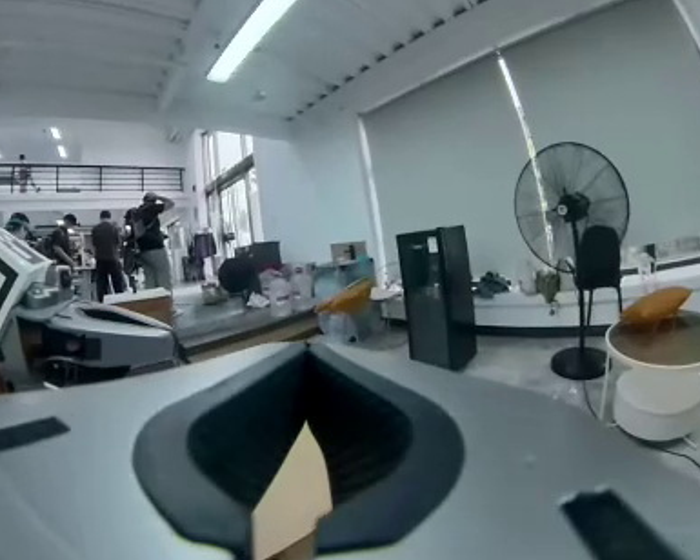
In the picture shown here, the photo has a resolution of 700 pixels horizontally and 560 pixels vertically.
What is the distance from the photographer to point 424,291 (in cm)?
218.9

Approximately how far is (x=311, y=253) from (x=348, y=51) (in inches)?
121.68

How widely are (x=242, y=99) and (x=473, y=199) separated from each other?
3.216 m

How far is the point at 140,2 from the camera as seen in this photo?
902 millimetres

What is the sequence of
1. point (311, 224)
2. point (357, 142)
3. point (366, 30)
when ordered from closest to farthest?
point (366, 30) → point (357, 142) → point (311, 224)

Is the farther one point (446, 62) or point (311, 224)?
point (311, 224)

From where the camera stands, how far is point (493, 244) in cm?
273.4

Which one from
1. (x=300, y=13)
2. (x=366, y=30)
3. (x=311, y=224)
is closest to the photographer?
(x=300, y=13)

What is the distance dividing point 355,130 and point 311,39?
1.440 metres

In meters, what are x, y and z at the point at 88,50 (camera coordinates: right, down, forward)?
(-2.321, -1.911, 1.095)

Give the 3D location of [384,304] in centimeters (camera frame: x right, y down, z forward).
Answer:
(44.1, 31.8, 360.1)

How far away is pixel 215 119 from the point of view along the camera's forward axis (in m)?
2.988

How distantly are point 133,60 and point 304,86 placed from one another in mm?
2164

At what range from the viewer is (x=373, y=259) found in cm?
367.3

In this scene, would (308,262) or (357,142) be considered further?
(308,262)

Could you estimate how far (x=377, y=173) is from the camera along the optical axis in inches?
135.46

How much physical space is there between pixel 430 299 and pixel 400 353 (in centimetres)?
81.8

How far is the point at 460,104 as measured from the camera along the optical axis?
2476mm

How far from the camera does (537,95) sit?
78.54 inches

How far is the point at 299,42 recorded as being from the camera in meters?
1.985

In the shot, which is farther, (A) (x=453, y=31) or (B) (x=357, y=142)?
(B) (x=357, y=142)

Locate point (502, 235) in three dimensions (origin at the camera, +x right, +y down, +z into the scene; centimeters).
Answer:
(155.9, -37.7, 264.6)

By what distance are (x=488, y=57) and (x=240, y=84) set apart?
2905mm
